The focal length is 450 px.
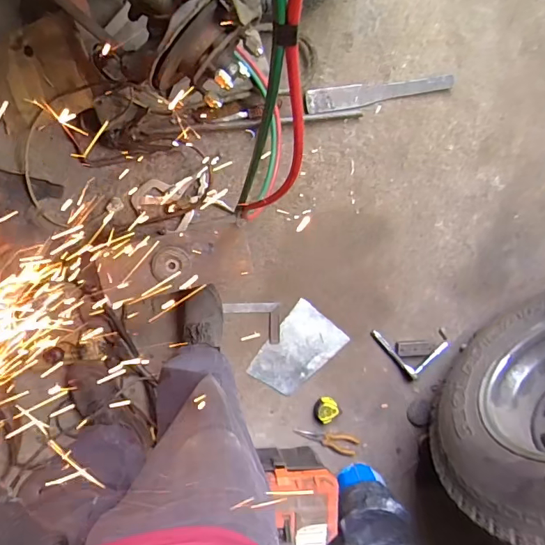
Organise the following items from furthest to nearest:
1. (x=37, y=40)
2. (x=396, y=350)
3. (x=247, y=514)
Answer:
(x=396, y=350)
(x=37, y=40)
(x=247, y=514)

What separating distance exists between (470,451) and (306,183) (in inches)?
30.34

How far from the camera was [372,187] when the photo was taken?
1.263 m

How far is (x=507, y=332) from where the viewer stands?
4.134 ft

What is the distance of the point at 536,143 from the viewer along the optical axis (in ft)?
4.216

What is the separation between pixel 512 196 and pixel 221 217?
2.703 feet

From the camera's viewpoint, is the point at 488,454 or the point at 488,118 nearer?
the point at 488,454

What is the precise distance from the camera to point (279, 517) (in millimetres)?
1180

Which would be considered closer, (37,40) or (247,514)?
(247,514)

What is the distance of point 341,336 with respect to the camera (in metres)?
1.328

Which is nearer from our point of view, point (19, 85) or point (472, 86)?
point (19, 85)

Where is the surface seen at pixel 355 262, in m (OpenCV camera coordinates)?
(0.231, -0.029, 1.289)

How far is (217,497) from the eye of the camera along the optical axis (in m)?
0.554

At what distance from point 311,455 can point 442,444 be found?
370 millimetres

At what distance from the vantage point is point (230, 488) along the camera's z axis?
1.891ft

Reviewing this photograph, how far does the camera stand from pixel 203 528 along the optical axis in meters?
0.510

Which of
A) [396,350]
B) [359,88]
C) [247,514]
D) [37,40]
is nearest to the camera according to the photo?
[247,514]

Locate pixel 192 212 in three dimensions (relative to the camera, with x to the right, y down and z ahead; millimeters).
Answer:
(-214, -158, 1187)

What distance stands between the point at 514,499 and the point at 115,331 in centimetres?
99.2

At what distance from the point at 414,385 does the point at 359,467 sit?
0.306m

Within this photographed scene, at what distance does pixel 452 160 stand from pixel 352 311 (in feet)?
1.630

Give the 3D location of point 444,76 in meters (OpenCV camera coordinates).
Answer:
(0.451, -0.515, 1.206)

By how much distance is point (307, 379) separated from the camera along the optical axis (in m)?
1.338
